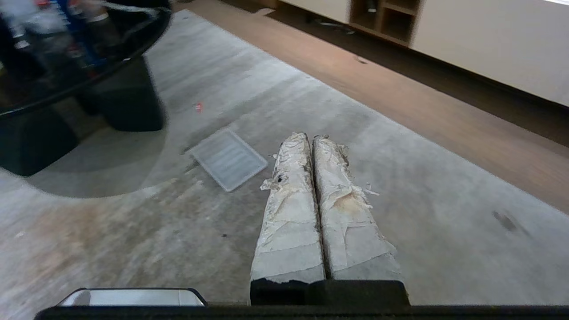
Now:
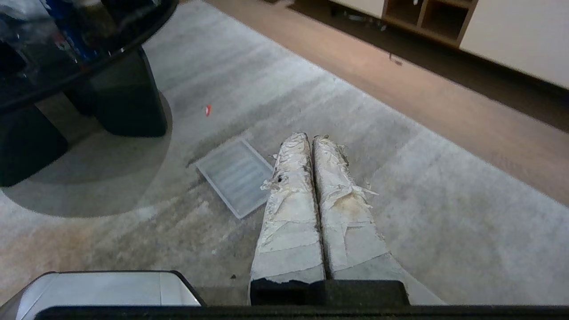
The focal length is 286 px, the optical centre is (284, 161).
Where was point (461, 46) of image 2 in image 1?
[412, 47]
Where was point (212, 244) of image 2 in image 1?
[206, 212]
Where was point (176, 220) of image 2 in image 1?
[175, 195]
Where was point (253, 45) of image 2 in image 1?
[236, 50]
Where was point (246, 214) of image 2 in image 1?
[233, 188]
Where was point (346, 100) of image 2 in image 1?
[317, 95]
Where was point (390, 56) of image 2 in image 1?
[355, 56]
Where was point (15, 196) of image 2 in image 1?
[36, 183]
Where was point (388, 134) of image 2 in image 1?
[351, 121]
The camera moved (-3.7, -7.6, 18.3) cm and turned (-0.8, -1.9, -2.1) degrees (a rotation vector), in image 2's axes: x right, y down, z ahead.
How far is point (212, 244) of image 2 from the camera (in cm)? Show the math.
Match in image 1: (206, 212)
Lens distortion: small
Without the rotation = (206, 212) rotated by (0.8, 1.9, 2.1) degrees = (215, 205)
Parallax in y = 205 − 244 = -39 px
Pixels from centre = 205 − 161 = 44 px
Depth = (focal length × move down − pixels from centre × move ahead) ÷ parallax = (286 × (-7.6) − 44 × 18.3) ÷ (-39) = (-2173.6 − 805.2) ÷ (-39) = -2978.8 ÷ (-39) = 76.4 cm
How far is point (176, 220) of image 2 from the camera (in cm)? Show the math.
Match in image 1: (175, 195)
Lens distortion: small
Without the rotation = (175, 195) rotated by (0.8, 1.9, 2.1) degrees = (185, 187)
Parallax in y = 187 − 220 = -33 px
Pixels from centre = 187 − 161 = 26 px
Depth = (focal length × move down − pixels from centre × move ahead) ÷ parallax = (286 × (-7.6) − 26 × 18.3) ÷ (-33) = (-2173.6 − 475.8) ÷ (-33) = -2649.4 ÷ (-33) = 80.3 cm
